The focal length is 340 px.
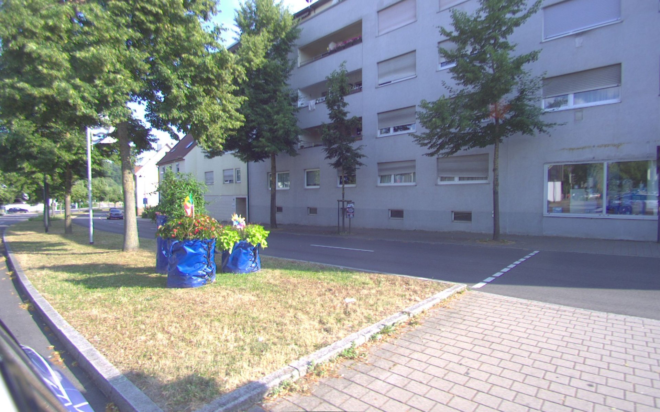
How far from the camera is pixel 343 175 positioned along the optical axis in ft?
70.5

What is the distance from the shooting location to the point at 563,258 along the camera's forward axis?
9.53m

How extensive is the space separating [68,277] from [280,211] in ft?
65.6

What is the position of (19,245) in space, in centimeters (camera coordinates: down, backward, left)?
(158, -1376, 1227)

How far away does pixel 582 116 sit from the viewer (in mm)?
12901

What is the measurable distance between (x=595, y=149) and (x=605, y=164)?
1.21m

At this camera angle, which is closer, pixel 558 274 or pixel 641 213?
pixel 558 274

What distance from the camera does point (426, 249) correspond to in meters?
11.9

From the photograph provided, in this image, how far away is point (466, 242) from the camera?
522 inches

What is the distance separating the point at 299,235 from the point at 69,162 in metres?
11.7

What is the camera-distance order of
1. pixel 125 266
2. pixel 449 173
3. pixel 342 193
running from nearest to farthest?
pixel 125 266
pixel 449 173
pixel 342 193

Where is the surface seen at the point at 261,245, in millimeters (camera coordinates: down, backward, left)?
(819, -7059, 1312)

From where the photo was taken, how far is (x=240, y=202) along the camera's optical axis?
30564mm

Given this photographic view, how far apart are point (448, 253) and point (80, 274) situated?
31.6ft

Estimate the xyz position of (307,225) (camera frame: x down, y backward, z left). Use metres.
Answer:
(1.38, -23.62, 1.17)

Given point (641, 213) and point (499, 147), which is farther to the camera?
point (499, 147)

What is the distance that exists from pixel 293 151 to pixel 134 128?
424 inches

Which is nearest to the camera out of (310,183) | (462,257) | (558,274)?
(558,274)

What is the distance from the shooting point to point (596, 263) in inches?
337

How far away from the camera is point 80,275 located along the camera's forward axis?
7.10 meters

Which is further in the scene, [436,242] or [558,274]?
[436,242]

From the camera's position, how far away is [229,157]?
101 ft

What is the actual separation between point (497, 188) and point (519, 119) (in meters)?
3.88
